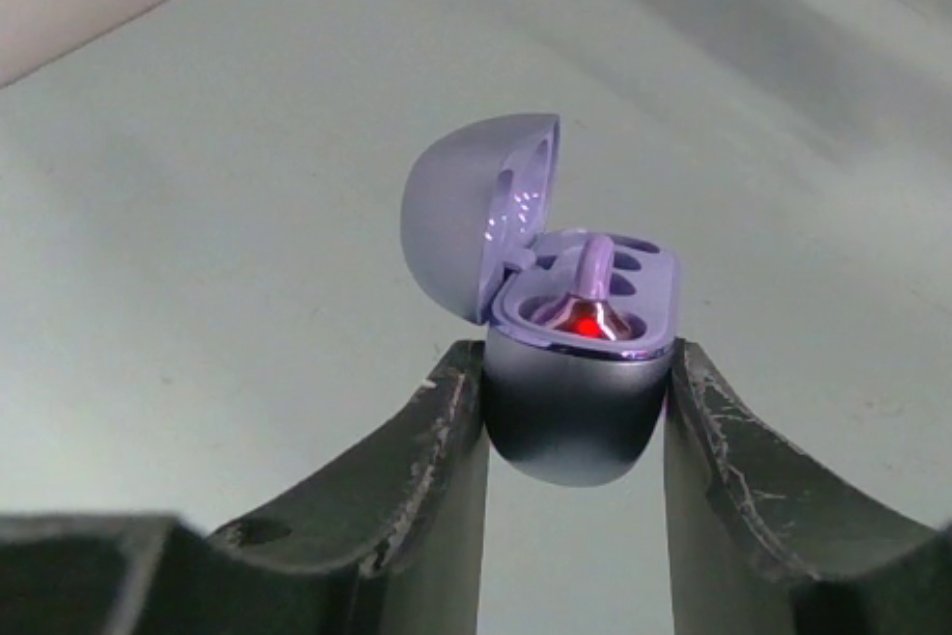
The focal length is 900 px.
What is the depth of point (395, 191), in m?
0.461
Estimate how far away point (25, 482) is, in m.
0.366
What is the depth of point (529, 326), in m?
0.123
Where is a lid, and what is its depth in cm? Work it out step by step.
Position in the image: (482, 173)
Edges: (402, 199), (543, 224)
Apparent span = √((543 - 402)² + (224 - 199)²) = 143 px
Actual span ≈ 2.1 cm
Depth = focal length · actual span / apparent span = 900 · 2.1 / 143 = 13.2 cm
